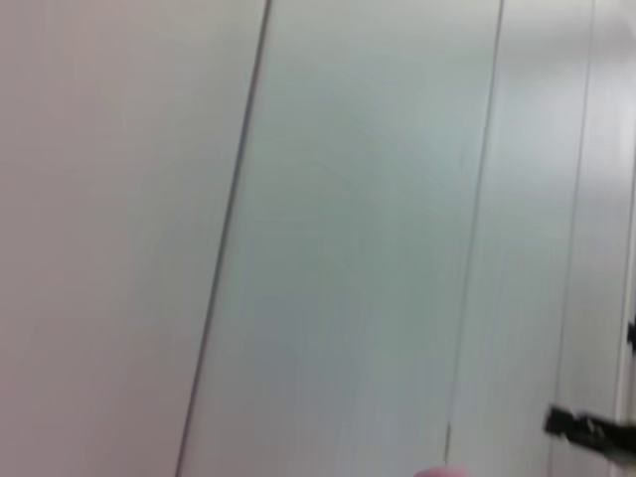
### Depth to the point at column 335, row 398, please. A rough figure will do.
around 451 mm

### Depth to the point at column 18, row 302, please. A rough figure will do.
around 278 mm

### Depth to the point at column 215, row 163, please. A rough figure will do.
around 355 mm

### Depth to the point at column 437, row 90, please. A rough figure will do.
around 524 mm

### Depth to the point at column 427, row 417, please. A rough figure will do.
around 551 mm

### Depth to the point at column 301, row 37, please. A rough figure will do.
around 399 mm

